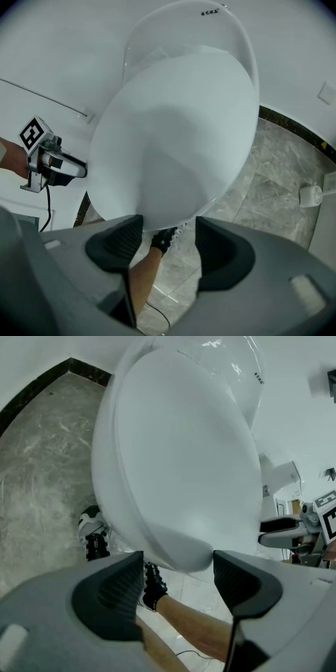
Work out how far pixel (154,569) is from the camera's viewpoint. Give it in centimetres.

44cm

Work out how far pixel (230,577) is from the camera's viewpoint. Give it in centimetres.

7cm

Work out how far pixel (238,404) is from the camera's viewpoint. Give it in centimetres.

28cm

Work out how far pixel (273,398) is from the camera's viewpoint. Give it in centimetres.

37cm

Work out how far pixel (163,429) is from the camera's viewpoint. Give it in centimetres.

9cm

